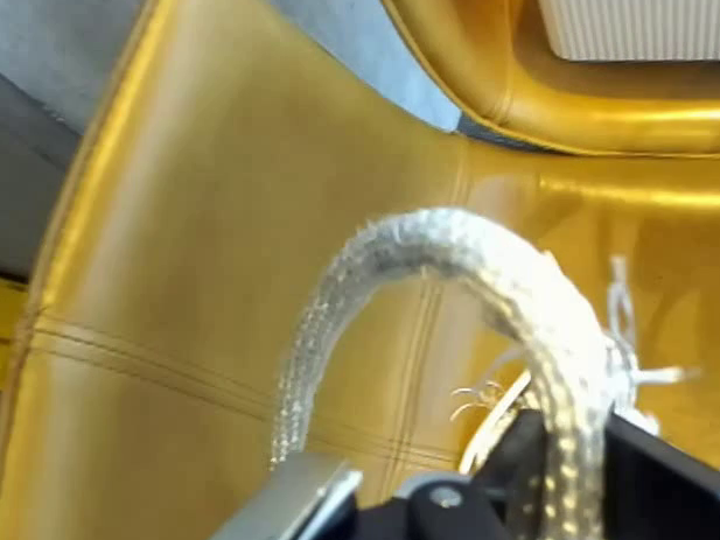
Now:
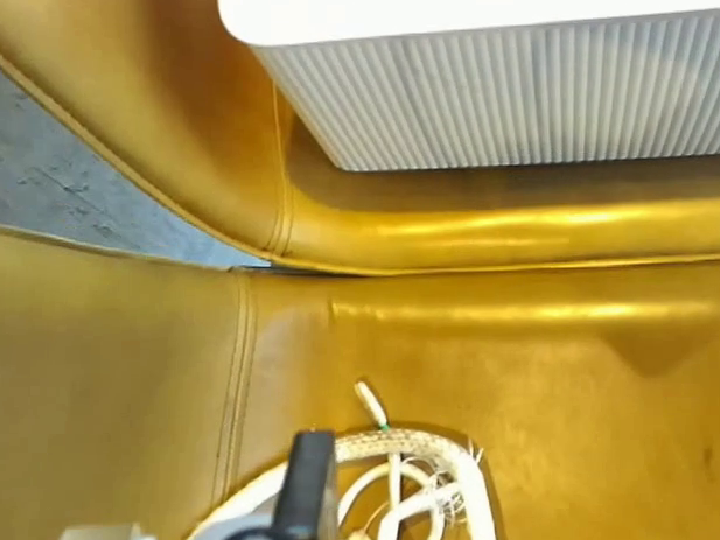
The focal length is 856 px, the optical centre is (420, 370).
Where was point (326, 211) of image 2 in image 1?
[543, 91]
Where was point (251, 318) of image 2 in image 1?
[466, 176]
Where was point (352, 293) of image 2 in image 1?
[559, 167]
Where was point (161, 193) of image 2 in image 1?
[416, 38]
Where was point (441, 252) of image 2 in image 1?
[648, 135]
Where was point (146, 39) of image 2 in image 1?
out of view
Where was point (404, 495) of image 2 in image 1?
hidden
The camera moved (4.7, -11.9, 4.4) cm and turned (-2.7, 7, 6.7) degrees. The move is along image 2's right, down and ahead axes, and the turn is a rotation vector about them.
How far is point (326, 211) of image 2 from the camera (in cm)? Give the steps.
Same point in image 1: (543, 91)
Lens distortion: small
With the camera's turn undone = (543, 91) rotated by (2.7, -7, -6.7) degrees = (403, 42)
Parallax in y = 42 − 211 = -169 px
Pixels from centre = 42 − 370 = -328 px
Depth = (focal length × move down − pixels from centre × move ahead) / parallax = (856 × (-11.9) − (-328) × 4.4) / (-169) = (-10186.4 − (-1443.2)) / (-169) = -8743.2 / (-169) = 51.7 cm
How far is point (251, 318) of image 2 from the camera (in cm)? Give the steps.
Same point in image 1: (466, 176)
Lens distortion: small
With the camera's turn undone = (466, 176) rotated by (2.7, -7, -6.7) degrees = (336, 135)
Parallax in y = 135 − 318 = -183 px
Pixels from centre = 135 − 370 = -235 px
Depth = (focal length × move down − pixels from centre × move ahead) / parallax = (856 × (-11.9) − (-235) × 4.4) / (-183) = (-10186.4 − (-1034)) / (-183) = -9152.4 / (-183) = 50.0 cm
